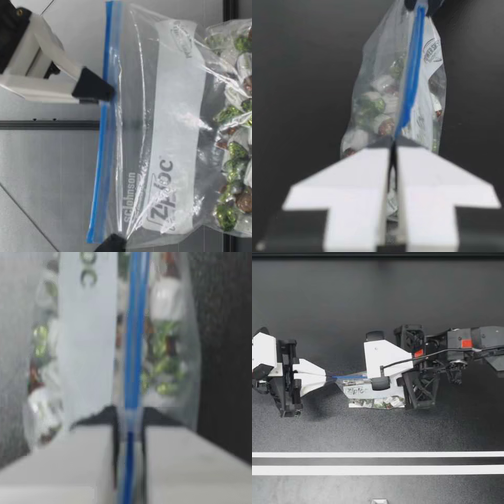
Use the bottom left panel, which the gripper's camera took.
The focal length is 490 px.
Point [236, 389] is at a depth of 0.295 m.
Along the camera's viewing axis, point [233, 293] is 0.287 m out.
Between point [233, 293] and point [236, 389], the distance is 0.057 m.
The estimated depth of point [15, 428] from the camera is 0.279 m.
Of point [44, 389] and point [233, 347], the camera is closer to point [44, 389].
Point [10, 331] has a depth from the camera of 0.272 m.
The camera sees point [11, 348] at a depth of 0.273 m.
